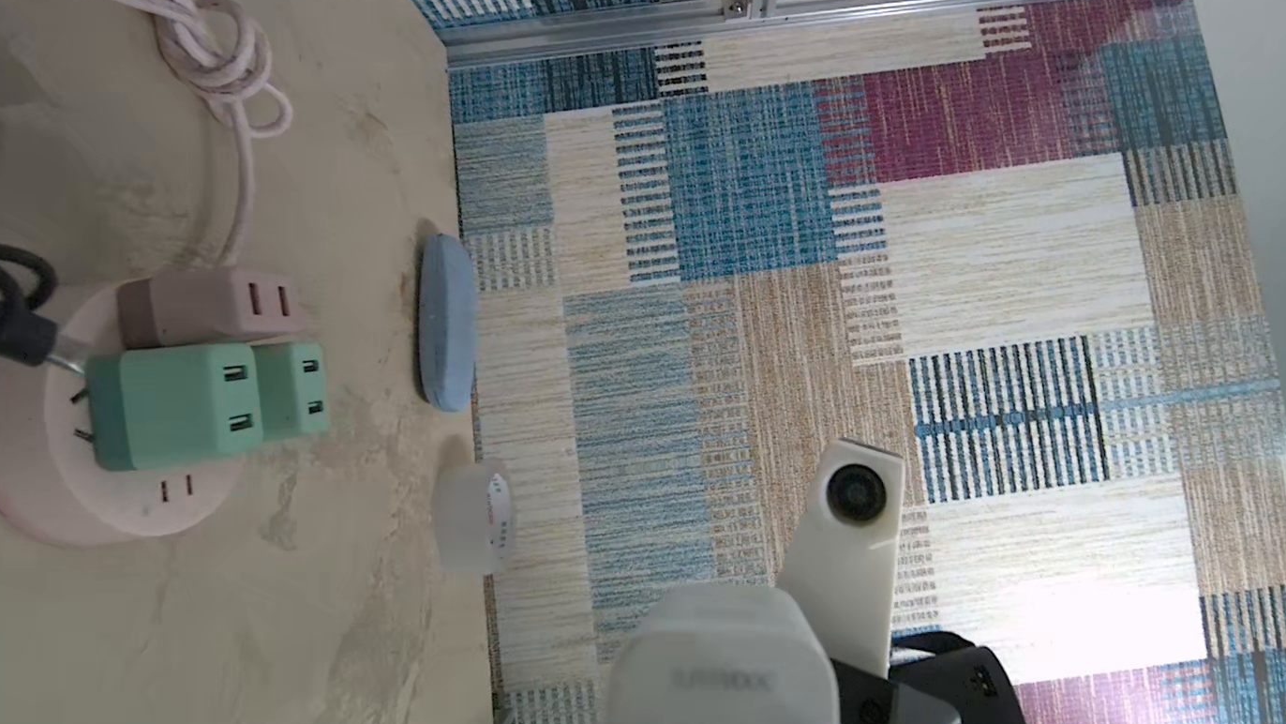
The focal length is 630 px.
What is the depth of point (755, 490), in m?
0.73
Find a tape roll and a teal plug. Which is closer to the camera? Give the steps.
Tape roll: pixel (471, 497), depth ~ 58.2 cm
Teal plug: pixel (171, 399), depth ~ 23.2 cm
Comparison: 23.2 < 58.2
Closer: teal plug
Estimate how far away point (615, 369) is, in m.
0.75
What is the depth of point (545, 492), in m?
0.73
